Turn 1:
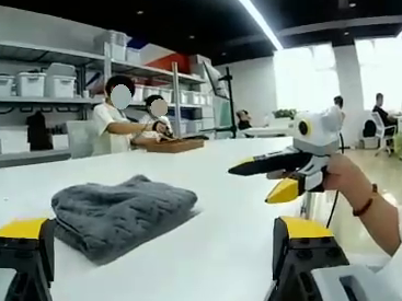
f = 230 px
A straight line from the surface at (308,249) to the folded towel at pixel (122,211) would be 1.0 feet long.
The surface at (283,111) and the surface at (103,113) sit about 10.6 feet from each other.
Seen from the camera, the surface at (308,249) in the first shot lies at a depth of 0.3 feet.
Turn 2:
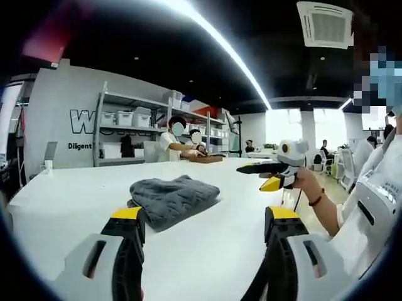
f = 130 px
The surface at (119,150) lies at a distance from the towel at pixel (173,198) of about 7.7 feet.
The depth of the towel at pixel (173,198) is 1.0 feet.
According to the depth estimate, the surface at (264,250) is 0.5 feet from the camera.
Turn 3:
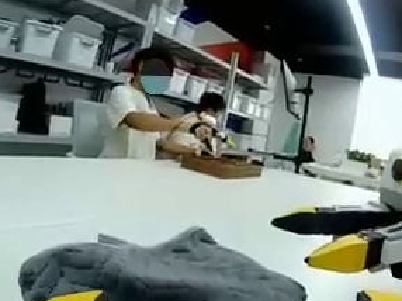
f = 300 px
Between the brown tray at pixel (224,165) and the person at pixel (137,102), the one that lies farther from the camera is the person.
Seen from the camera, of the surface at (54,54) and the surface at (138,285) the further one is the surface at (54,54).
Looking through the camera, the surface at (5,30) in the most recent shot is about 5.5 feet away.
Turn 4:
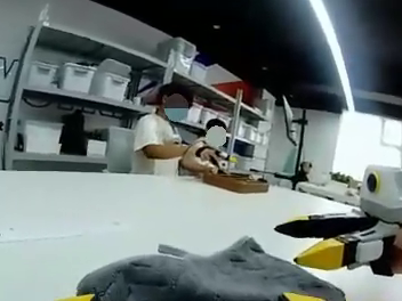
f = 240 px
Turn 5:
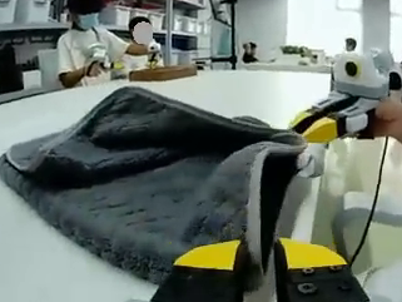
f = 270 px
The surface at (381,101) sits 1.0 feet from the camera.
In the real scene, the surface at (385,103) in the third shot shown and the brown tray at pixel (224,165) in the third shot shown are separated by 17.0 feet, point to point.
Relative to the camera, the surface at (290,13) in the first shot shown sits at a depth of 12.7 feet.
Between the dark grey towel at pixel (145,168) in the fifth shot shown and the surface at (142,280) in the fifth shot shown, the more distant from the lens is the dark grey towel at pixel (145,168) in the fifth shot shown.
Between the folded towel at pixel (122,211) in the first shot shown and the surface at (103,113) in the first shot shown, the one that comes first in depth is the folded towel at pixel (122,211) in the first shot shown.
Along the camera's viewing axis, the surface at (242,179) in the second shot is 2.3 feet out.
